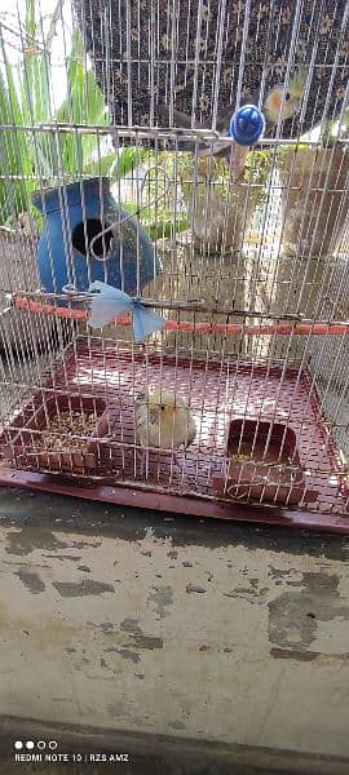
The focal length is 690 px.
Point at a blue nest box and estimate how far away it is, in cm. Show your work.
Pixel: (79, 237)
Edge pixels: (32, 198), (150, 280)
Span in the image = √((150 - 32)² + (280 - 198)²) = 144 px
Actual span ≈ 21.9 cm
Depth = focal length × actual span / span in the image = 690 × 21.9 / 144 = 104.9 cm
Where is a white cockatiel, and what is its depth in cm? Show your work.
Pixel: (272, 114)
Edge pixels: (179, 149), (303, 92)
Span in the image = √((303 - 179)² + (149 - 92)²) = 136 px
Actual span ≈ 22.0 cm
Depth = focal length × actual span / span in the image = 690 × 22.0 / 136 = 111.6 cm
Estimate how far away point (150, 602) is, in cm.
111.8
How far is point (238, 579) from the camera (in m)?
1.062
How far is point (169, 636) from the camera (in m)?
1.160
